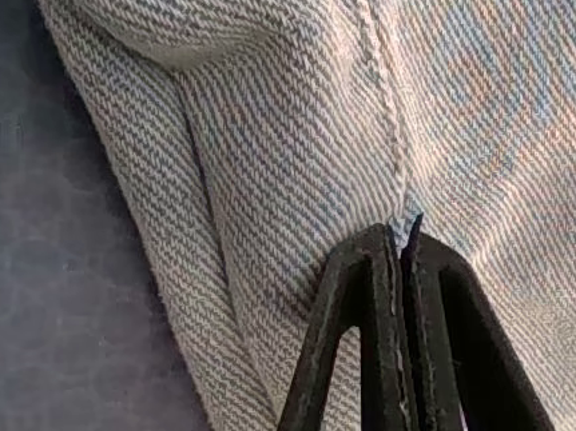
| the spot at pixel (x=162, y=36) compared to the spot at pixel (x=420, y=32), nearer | spot at pixel (x=162, y=36) |
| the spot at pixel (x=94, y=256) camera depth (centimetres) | 12.1 |
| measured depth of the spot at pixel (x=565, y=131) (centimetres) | 15.0 |
